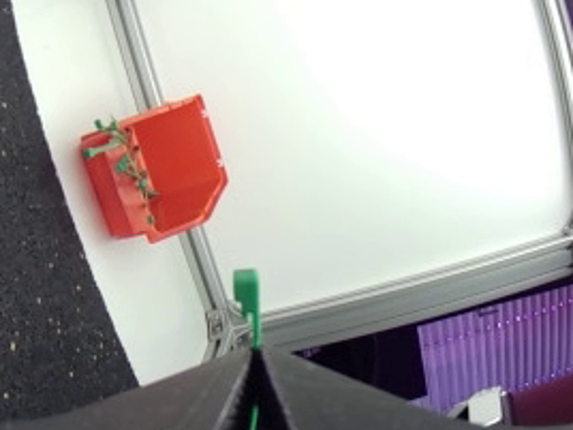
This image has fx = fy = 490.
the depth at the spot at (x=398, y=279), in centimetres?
88.8 centimetres
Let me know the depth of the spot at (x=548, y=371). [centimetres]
286.3 centimetres
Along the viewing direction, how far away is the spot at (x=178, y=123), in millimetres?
704 millimetres
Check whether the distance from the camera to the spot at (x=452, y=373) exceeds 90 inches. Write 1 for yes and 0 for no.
1
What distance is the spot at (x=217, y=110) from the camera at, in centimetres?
82.3 centimetres
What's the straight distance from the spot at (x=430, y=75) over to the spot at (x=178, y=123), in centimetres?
43.6 centimetres
